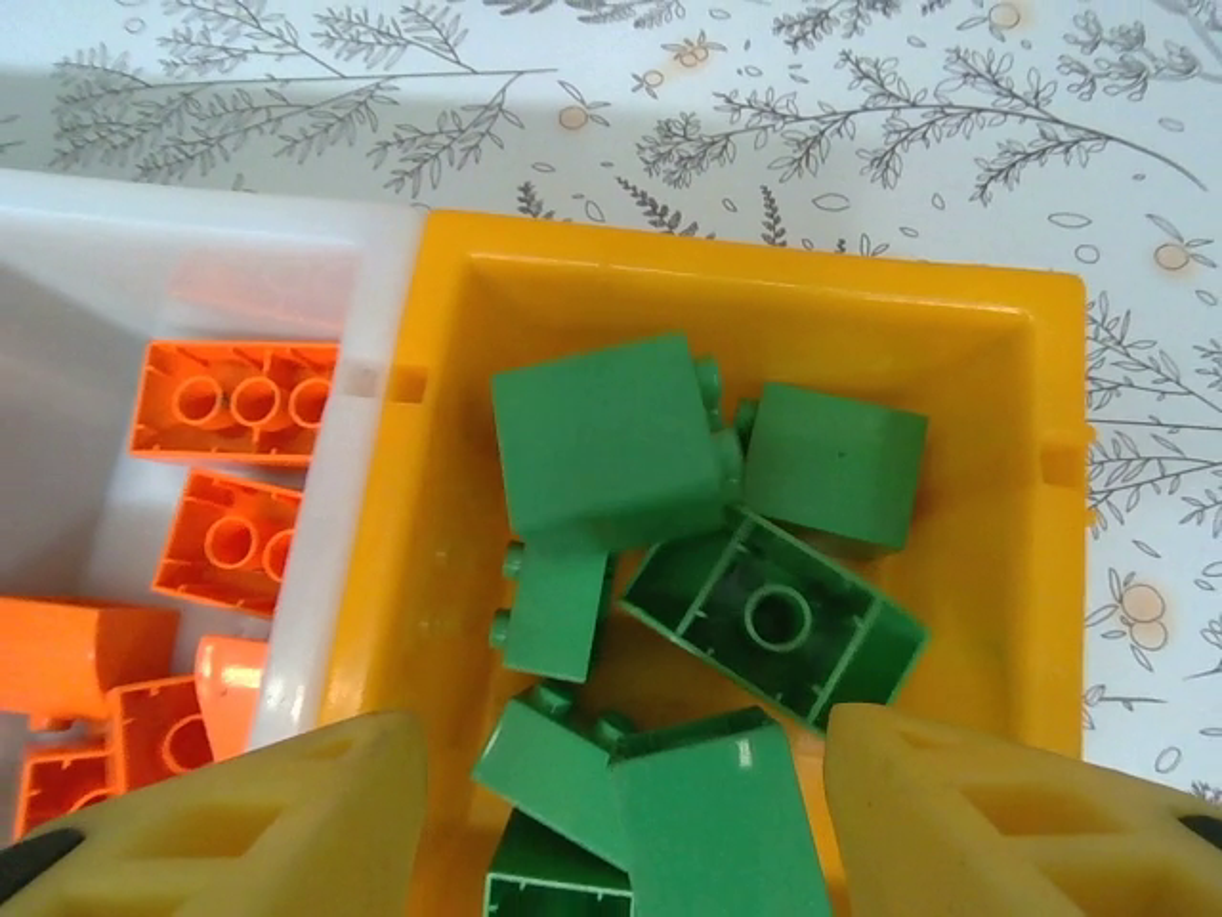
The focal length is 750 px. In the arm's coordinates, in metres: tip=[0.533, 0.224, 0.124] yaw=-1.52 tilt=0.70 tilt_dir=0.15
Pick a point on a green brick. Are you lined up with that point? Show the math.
Green brick: pixel (707, 791)
Where the gripper would land, going straight down: (655, 696)
Gap right in the picture ≈ 0.010 m
Gap up in the picture ≈ -0.013 m
Picture right, in the arm's axes = (cos(yaw), sin(yaw)) = (cos(-1.52), sin(-1.52)) = (0.051, -0.999)
Picture up, in the arm's axes = (-sin(yaw), cos(yaw)) = (0.999, 0.051)
Move = gap right × picture right + gap up × picture up = 0.010 × (0.051, -0.999) + (-0.013) × (0.999, 0.051) = (-0.012, -0.011) m
New position = tip + move = (0.533, 0.224) + (-0.012, -0.011) = (0.521, 0.213) m
Length of the move = √((-0.012)² + (-0.011)²) = 0.016 m
Lined up (within 0.02 m)? 0.016 < 0.02, so yes
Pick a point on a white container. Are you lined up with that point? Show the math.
White container: pixel (111, 266)
Where the gripper would land, going straight down: (655, 696)
Gap right in the picture ≈ -0.115 m
Gap up in the picture ≈ 0.095 m
Picture right, in the arm's axes = (cos(yaw), sin(yaw)) = (cos(-1.52), sin(-1.52)) = (0.051, -0.999)
Picture up, in the arm's axes = (-sin(yaw), cos(yaw)) = (0.999, 0.051)
Move = gap right × picture right + gap up × picture up = -0.115 × (0.051, -0.999) + 0.095 × (0.999, 0.051) = (0.089, 0.120) m
New position = tip + move = (0.533, 0.224) + (0.089, 0.120) = (0.622, 0.344) m
Length of the move = √(0.089² + 0.120²) = 0.149 m
Lined up (within 0.02 m)? 0.149 ≥ 0.02, so no
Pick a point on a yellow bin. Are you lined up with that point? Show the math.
Yellow bin: pixel (974, 348)
Where the gripper would land, going straight down: (655, 696)
Gap right in the picture ≈ 0.064 m
Gap up in the picture ≈ 0.066 m
Picture right, in the arm's axes = (cos(yaw), sin(yaw)) = (cos(-1.52), sin(-1.52)) = (0.051, -0.999)
Picture up, in the arm's axes = (-sin(yaw), cos(yaw)) = (0.999, 0.051)
Move = gap right × picture right + gap up × picture up = 0.064 × (0.051, -0.999) + 0.066 × (0.999, 0.051) = (0.069, -0.061) m
New position = tip + move = (0.533, 0.224) + (0.069, -0.061) = (0.602, 0.163) m
Length of the move = √(0.069² + (-0.061)²) = 0.092 m
Lined up (within 0.02 m)? 0.092 ≥ 0.02, so no
